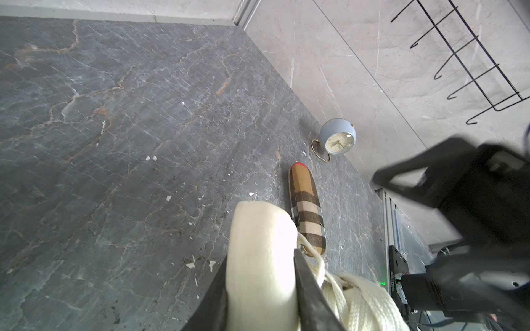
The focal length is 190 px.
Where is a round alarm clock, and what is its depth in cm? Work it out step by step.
Position in the image: (337, 138)
Edges: (324, 123), (342, 153)
Size in pixels = √((342 - 324)² + (153 - 123)²) = 35 px
True size ≈ 9.0 cm
Depth = focal length × true size / size in pixels = 190 × 9.0 / 35 = 48.9 cm
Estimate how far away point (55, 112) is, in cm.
19.3
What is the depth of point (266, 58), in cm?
57.9
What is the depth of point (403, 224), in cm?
62.0
